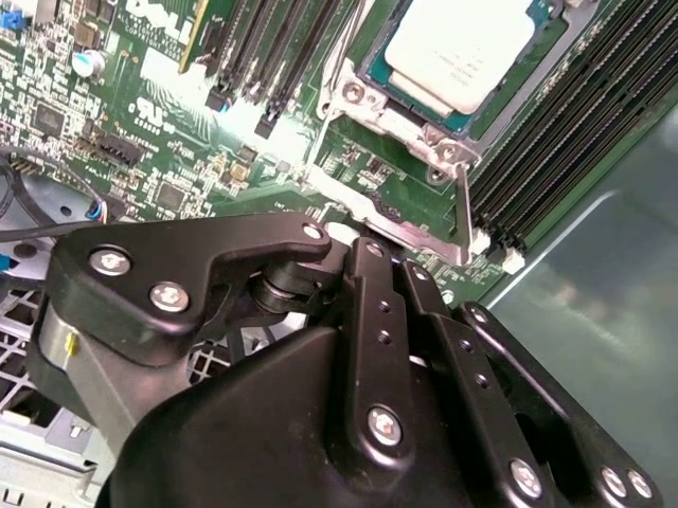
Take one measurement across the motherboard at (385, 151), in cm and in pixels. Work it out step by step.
Actual size ~ 25.9 cm
Opposite edges: (40, 151), (625, 151)
Apparent size = 625 - 40 = 585 px
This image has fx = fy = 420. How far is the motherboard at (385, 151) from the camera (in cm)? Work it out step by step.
Depth = focal length * actual size / apparent size = 420 * 25.9 / 585 = 18.6 cm
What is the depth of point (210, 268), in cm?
8.3
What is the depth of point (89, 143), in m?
0.185
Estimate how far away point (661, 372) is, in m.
0.129
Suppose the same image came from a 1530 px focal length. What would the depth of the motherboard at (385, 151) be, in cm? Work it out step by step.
Depth = focal length * actual size / apparent size = 1530 * 25.9 / 585 = 67.7 cm
